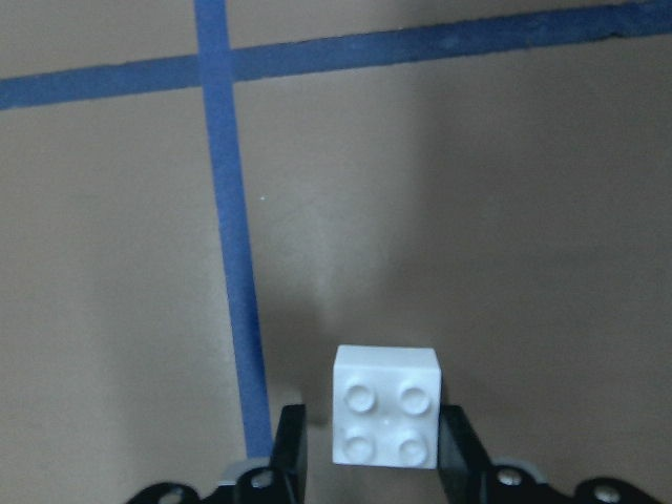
- measured depth of pixel 571,89: 15 cm.
- Euclidean distance pixel 476,50 to pixel 374,97: 3 cm.
- pixel 548,93 depth: 15 cm.
- viewer distance to pixel 36,122: 17 cm.
- pixel 476,50 depth value: 15 cm.
- pixel 581,287 depth from viewpoint: 16 cm.
- measured distance pixel 331,17 to pixel 571,89: 8 cm.
